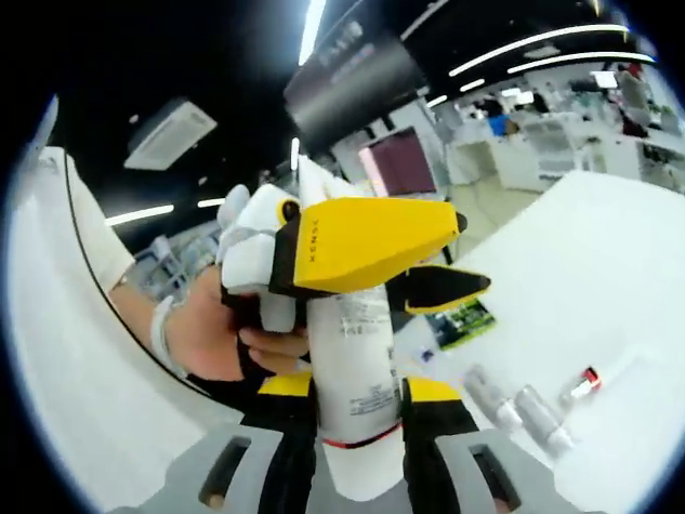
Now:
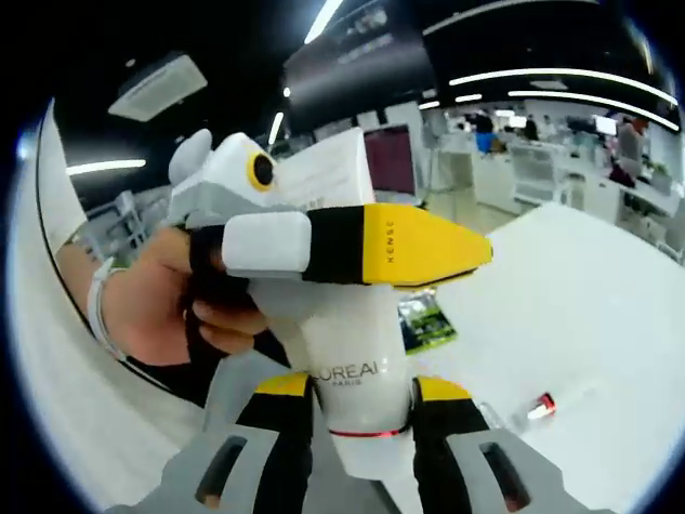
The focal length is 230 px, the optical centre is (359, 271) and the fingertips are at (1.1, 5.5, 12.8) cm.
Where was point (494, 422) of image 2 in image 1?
[538, 405]
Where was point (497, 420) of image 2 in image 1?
[540, 402]
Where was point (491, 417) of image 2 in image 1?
[535, 400]
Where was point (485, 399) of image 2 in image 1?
[529, 382]
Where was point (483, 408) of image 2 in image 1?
[526, 392]
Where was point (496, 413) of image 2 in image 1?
[539, 396]
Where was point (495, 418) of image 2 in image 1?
[538, 400]
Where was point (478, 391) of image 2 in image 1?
[521, 374]
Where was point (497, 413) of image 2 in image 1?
[540, 396]
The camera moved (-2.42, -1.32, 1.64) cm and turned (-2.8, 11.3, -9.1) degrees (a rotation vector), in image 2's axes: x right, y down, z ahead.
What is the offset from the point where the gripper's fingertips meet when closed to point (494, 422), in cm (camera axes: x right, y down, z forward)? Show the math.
Match in image 1: (538, 405)
Lens distortion: too large to triangulate
Depth by eye ≈ 21.5 cm
Right of the camera ≈ 17.6 cm
Down from the camera ≈ 19.9 cm
From the fingertips = (right, down, depth) − fingertips = (17.6, 19.9, 21.5) − (1.1, 5.5, 12.8) = (16.5, 14.4, 8.7) cm
If I closed now, would that point be between the fingertips? no
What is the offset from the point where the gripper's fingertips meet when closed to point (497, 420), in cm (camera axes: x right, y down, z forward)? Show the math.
Match in image 1: (540, 402)
Lens distortion: too large to triangulate
Depth by eye ≈ 22.6 cm
Right of the camera ≈ 19.0 cm
Down from the camera ≈ 20.7 cm
From the fingertips = (right, down, depth) − fingertips = (19.0, 20.7, 22.6) − (1.1, 5.5, 12.8) = (17.9, 15.2, 9.8) cm
If I closed now, would that point be between the fingertips? no
